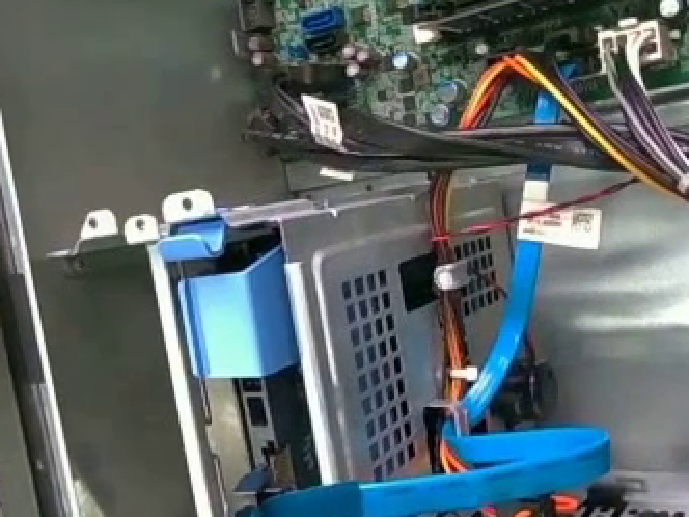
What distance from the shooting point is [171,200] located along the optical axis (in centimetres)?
20.8

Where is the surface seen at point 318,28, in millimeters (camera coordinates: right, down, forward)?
(-10, -93, 333)

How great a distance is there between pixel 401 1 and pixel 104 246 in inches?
6.05

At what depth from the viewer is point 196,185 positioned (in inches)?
12.37

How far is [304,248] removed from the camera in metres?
0.212

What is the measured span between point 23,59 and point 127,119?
50 mm

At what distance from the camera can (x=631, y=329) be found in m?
0.309

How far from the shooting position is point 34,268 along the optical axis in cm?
23.2

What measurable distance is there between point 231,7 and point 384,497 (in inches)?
9.59

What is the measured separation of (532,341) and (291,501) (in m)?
0.190

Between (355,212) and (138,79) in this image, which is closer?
(355,212)

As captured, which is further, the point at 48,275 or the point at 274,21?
the point at 274,21

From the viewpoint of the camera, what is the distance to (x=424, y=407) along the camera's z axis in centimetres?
25.4

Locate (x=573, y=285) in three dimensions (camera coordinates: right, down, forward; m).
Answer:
(0.088, 0.010, 0.318)

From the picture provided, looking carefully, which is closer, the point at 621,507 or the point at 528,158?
the point at 528,158

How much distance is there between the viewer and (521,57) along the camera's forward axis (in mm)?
261

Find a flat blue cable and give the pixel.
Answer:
(511,459)

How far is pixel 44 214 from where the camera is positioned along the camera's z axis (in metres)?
0.239
